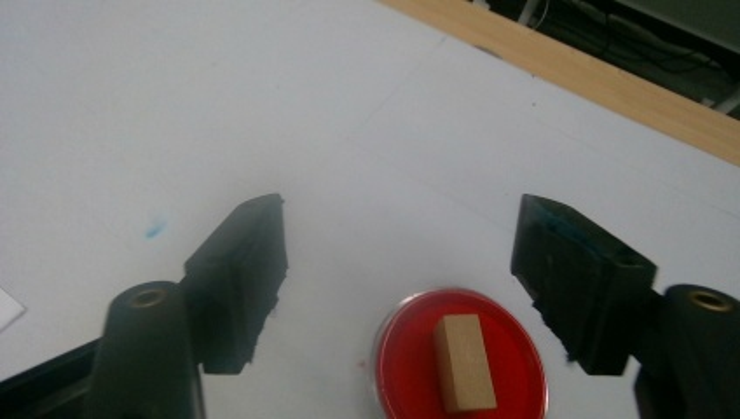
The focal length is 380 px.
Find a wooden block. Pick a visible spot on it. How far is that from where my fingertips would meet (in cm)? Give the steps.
Where the fingertips would meet: pixel (399, 231), depth ≈ 11.2 cm
Wooden block: pixel (466, 362), depth ≈ 14.5 cm
Forward = object depth - fingertip depth = 14.5 - 11.2 = 3.3 cm
Right of the fingertips ≈ 2.9 cm
Down from the fingertips ≈ 5.2 cm
Straight-line distance = sqrt(forward^2 + right^2 + down^2) = sqrt(3.3^2 + 2.9^2 + 5.2^2) = 6.8 cm
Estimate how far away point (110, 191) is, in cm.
21.2
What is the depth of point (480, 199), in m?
0.234
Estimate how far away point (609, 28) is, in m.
1.393
